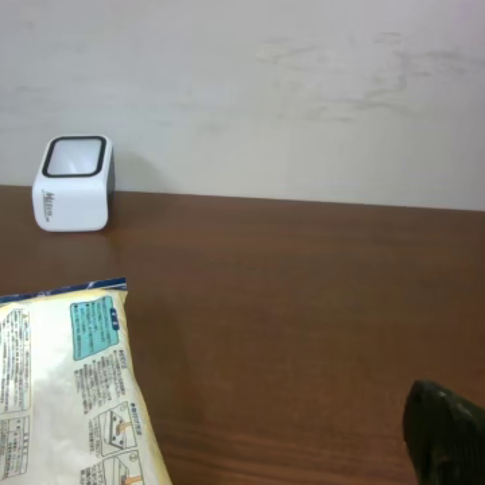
Query: How far ahead of the fingertips, in the direction they point, is the snack bag at <63, 433>? Answer in inches. Leave out the unit.
Result: 4.4
Query: which way in the cam pic up or down so the jaws face the snack bag at <63, 433>
Result: down
